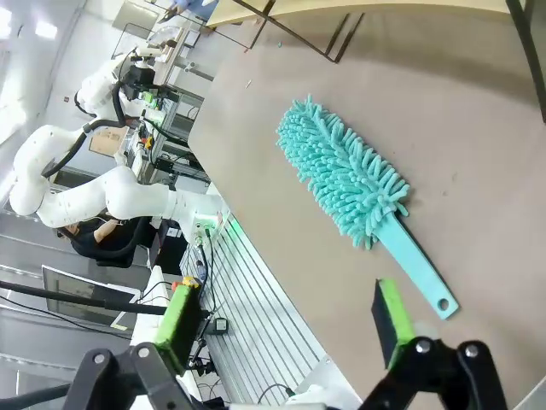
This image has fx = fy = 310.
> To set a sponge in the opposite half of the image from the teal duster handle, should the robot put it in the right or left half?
left
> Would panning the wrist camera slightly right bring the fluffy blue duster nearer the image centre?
yes
